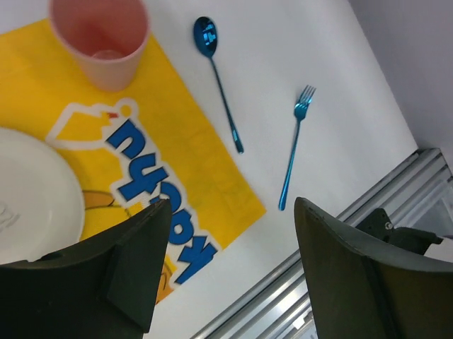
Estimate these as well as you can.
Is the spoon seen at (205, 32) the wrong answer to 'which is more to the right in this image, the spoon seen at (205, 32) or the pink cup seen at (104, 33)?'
No.
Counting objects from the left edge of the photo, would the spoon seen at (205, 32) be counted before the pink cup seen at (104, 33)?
No.
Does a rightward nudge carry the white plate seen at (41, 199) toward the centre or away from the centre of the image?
Toward the centre.
